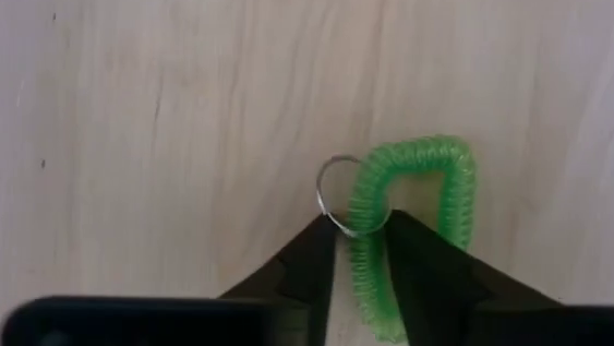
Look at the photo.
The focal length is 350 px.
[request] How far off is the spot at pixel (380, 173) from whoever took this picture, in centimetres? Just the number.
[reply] 8.7
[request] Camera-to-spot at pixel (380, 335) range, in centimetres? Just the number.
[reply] 9.4
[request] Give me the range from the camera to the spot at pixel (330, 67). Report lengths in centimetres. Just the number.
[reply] 8.9
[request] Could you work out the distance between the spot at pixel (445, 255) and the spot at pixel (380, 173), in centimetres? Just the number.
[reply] 2.5
